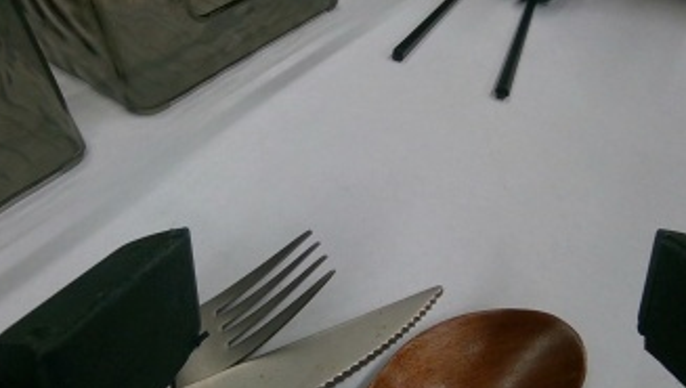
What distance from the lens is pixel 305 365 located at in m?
0.134

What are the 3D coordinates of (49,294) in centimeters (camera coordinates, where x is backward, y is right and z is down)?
(-14.6, -9.1, 3.2)

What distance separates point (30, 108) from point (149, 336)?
0.410ft

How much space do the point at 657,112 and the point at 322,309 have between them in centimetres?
22.2

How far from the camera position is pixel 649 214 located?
189 millimetres

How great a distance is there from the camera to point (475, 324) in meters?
0.135

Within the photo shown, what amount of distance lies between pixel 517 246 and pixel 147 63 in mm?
166

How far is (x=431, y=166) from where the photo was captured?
0.198 meters

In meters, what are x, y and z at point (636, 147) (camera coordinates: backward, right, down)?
(-0.219, 0.149, -0.023)

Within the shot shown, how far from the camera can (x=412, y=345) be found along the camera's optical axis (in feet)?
0.429

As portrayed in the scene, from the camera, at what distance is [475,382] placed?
12.4cm

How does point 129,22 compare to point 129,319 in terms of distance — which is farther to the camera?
point 129,22

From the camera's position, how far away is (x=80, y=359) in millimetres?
58

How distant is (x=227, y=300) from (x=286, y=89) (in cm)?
11.8

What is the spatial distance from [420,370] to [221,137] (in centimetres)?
12.9

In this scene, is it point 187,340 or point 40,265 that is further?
point 40,265

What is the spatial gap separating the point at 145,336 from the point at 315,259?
9.2 centimetres

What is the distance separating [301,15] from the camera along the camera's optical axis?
0.852ft

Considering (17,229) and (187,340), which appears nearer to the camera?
(187,340)

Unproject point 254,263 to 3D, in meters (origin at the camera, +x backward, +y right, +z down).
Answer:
(-0.159, -0.030, 0.024)

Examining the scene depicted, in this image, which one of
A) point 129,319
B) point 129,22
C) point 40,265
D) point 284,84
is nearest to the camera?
point 129,319

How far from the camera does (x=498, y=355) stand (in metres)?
0.128

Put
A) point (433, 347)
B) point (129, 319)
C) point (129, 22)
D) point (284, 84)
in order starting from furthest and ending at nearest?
point (284, 84) > point (129, 22) > point (433, 347) > point (129, 319)
